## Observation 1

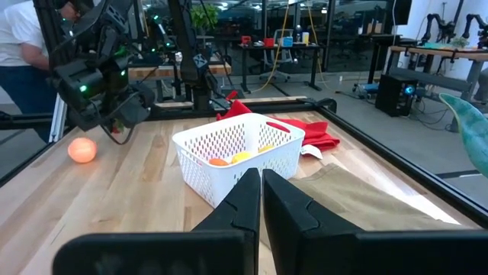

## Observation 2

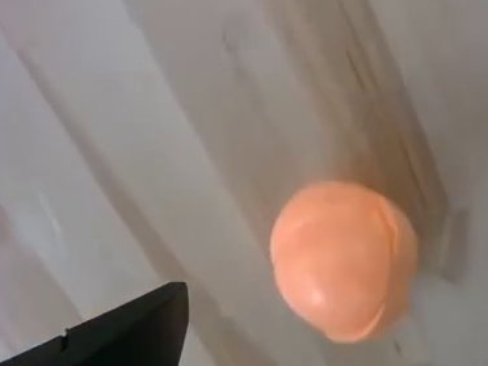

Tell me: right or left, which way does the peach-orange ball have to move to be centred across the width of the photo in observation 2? Left
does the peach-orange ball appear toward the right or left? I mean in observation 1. Left
